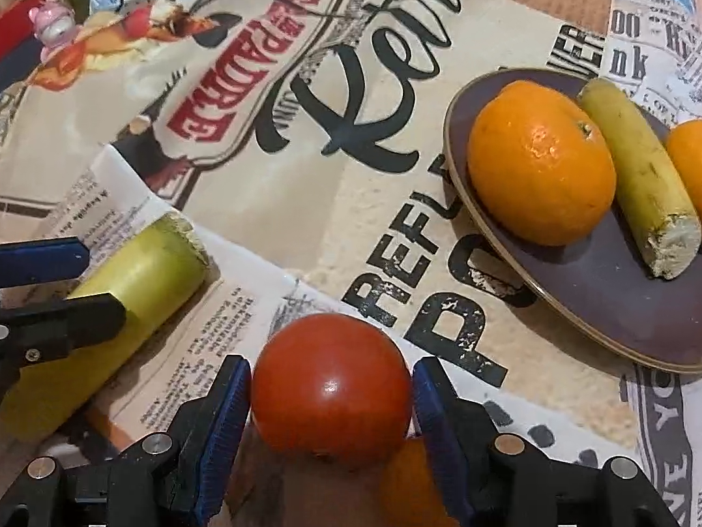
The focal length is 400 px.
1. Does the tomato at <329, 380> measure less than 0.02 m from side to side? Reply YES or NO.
NO
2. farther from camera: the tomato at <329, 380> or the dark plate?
I'd go with the dark plate.
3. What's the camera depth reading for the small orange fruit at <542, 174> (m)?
Maybe 0.121 m.
